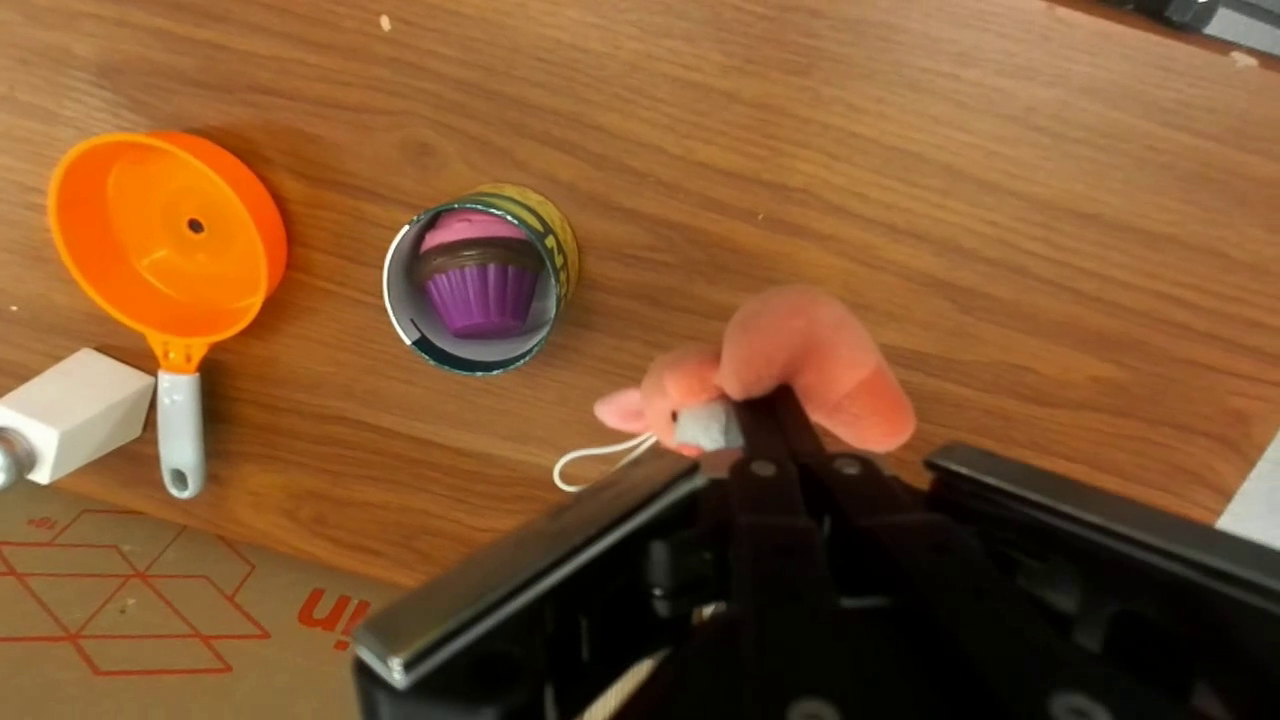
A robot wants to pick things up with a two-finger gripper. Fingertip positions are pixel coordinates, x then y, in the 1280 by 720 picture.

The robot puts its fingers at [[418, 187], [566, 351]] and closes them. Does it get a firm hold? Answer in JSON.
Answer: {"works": true}

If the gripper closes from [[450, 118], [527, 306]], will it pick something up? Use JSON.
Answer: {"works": false, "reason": "finger_hits_object"}

